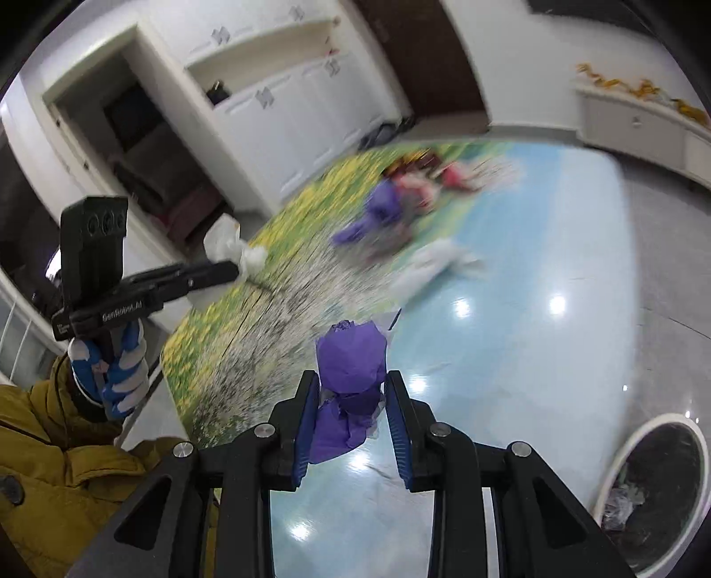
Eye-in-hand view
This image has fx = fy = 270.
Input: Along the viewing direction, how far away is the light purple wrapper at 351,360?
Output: 97 mm
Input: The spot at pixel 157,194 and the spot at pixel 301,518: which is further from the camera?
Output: the spot at pixel 157,194
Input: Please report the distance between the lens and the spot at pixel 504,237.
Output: 221 mm
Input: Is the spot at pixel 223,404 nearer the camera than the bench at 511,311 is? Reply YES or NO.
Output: NO
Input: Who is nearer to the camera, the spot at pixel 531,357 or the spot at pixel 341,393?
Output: the spot at pixel 341,393
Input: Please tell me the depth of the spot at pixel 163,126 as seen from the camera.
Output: 2128 mm
